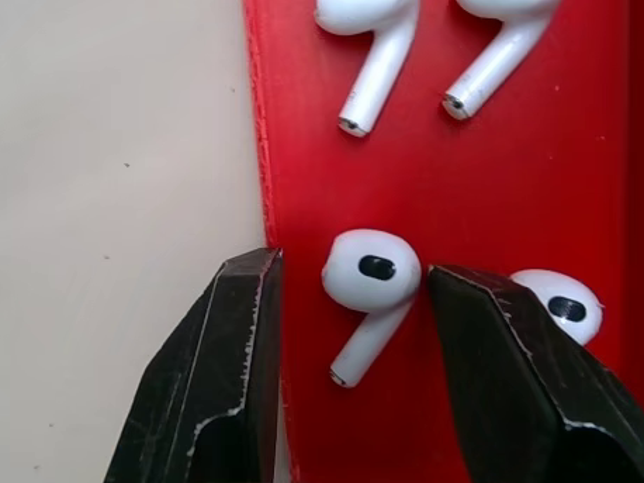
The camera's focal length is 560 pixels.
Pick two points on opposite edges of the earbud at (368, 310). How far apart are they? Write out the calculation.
Actual size ≈ 1.5 cm
Edges: (327, 295), (401, 323)
Size in pixels = √((401 − 327)² + (323 − 295)²) = 79 px
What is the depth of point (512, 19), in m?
0.10
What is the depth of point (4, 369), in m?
0.11
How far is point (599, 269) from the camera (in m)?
0.11
